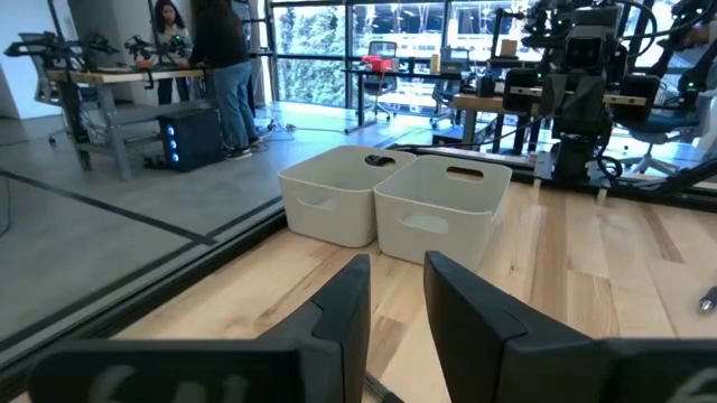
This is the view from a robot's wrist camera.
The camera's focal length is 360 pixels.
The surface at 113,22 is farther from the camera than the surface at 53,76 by 1.0 meters.
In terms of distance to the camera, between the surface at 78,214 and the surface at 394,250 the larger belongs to the surface at 78,214.
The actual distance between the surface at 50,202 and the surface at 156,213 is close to 0.9 meters.
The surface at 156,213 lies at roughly 2.6 meters from the camera.
